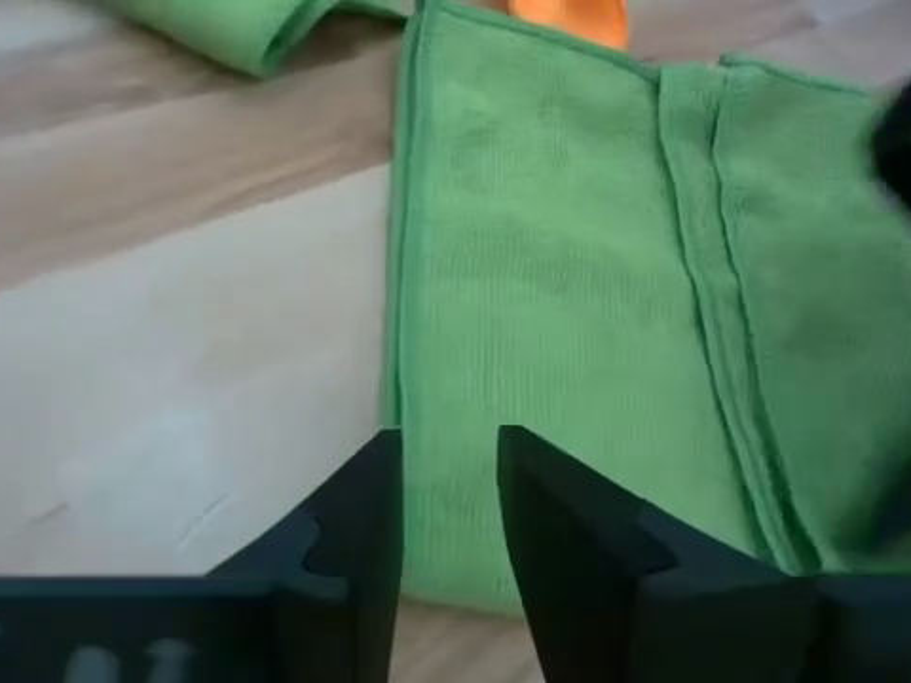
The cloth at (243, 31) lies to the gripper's left.
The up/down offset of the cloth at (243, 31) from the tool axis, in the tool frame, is 3.2 in up.
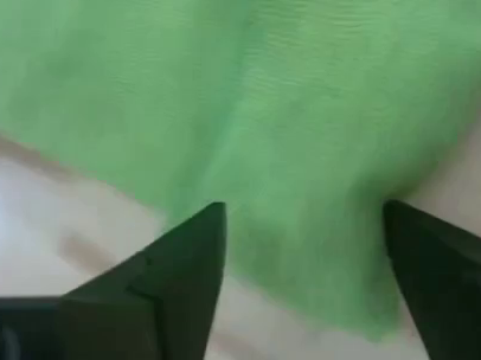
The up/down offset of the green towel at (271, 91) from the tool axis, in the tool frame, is 1.1 in up.
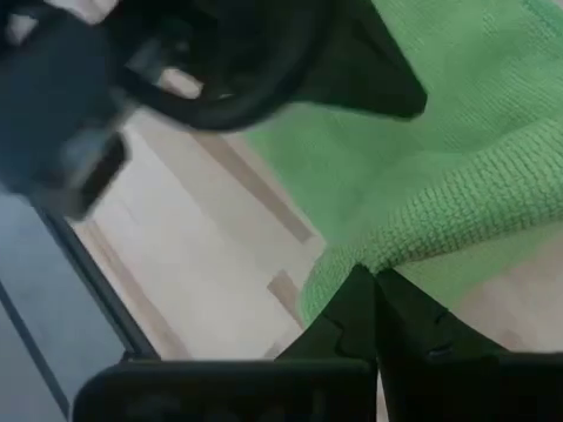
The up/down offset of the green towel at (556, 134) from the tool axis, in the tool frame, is 1.5 in up.
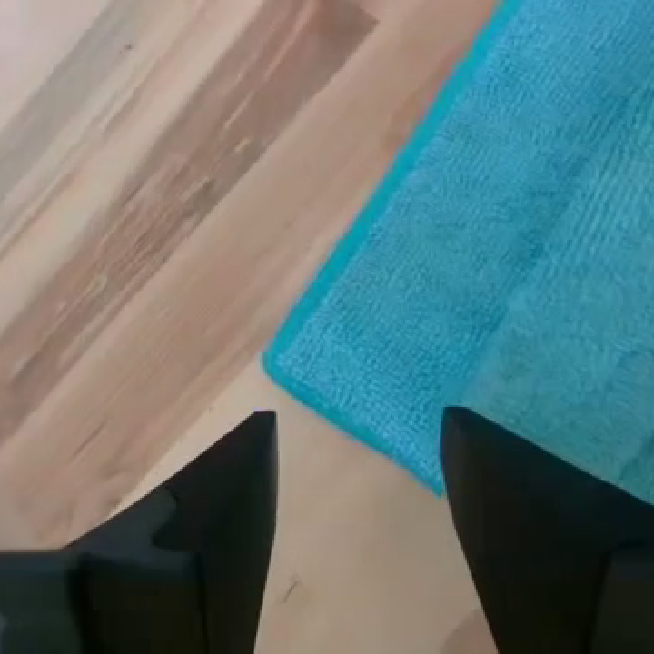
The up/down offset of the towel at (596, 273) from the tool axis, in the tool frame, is 0.7 in up.
